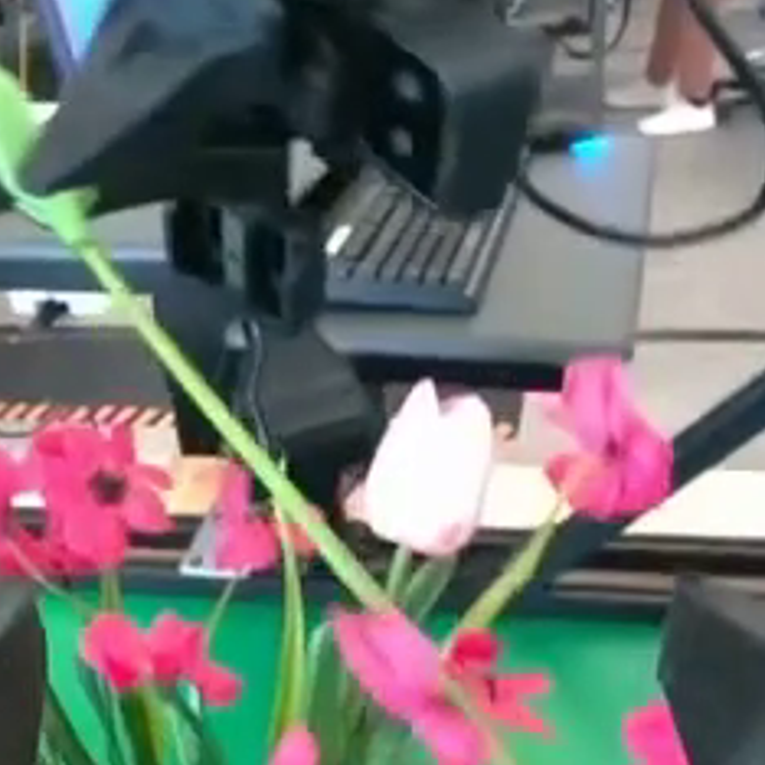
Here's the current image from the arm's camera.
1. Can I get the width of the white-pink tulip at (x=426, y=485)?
approximately 33 mm
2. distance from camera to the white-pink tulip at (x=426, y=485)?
approximately 285 mm
